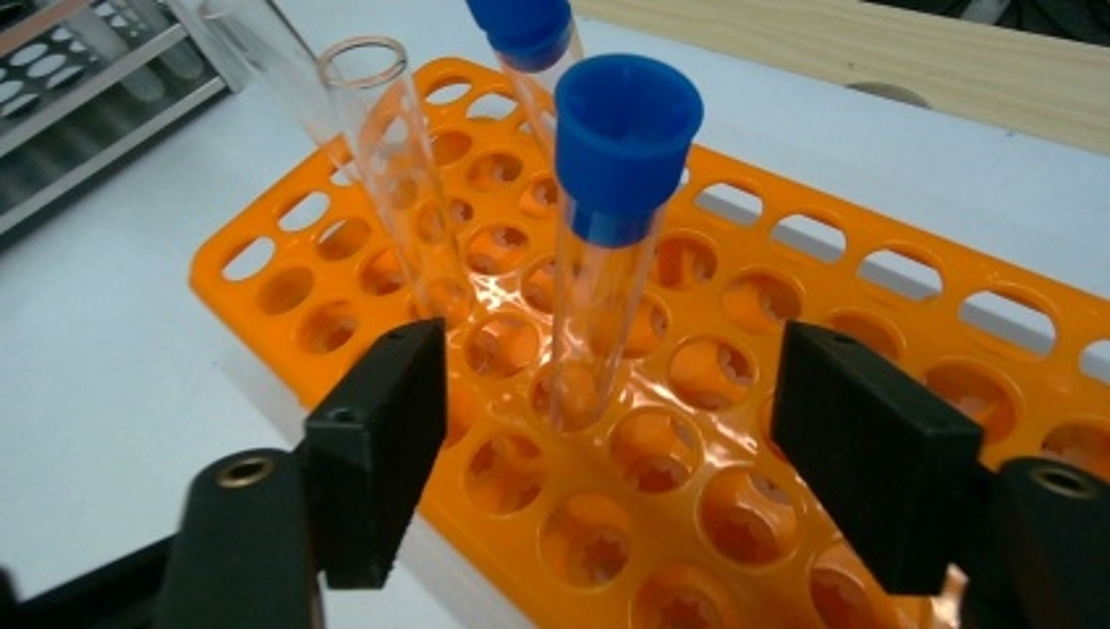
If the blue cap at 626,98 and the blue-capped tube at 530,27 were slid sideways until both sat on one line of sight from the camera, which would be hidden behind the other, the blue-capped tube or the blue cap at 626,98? the blue-capped tube
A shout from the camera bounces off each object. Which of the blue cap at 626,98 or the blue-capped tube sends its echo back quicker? the blue cap
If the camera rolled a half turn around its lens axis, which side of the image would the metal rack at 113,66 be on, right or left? right
